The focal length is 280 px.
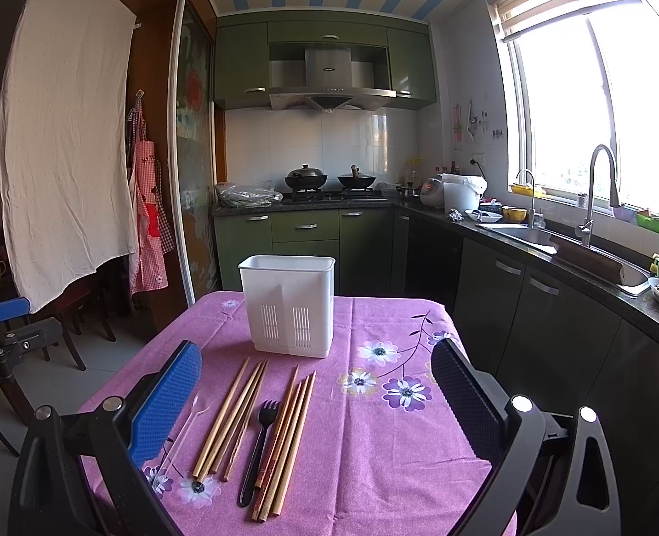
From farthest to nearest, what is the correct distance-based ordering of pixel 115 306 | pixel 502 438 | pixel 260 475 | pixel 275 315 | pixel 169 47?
pixel 115 306 > pixel 169 47 > pixel 275 315 > pixel 260 475 > pixel 502 438

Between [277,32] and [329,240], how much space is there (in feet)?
5.53

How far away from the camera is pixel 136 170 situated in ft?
3.62

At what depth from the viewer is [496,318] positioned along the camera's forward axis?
92.5 cm

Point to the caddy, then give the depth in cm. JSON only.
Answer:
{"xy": [290, 306], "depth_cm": 42.6}

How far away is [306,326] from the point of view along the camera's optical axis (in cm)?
43.5

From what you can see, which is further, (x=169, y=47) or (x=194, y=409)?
(x=169, y=47)

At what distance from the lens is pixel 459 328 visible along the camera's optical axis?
3.977 ft

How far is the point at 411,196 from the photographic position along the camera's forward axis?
2102 mm

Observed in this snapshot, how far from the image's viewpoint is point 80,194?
0.81 meters

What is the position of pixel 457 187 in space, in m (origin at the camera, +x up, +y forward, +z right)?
(0.419, 1.350, 0.684)

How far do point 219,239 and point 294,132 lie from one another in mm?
1118

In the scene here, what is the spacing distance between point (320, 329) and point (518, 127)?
1.77 m

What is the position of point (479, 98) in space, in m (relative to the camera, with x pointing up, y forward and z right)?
(1.155, 1.492, 1.053)

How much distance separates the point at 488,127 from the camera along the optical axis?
149.1cm

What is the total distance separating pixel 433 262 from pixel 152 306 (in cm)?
160.6

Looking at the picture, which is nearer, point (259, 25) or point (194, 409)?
point (194, 409)

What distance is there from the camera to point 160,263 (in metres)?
1.25
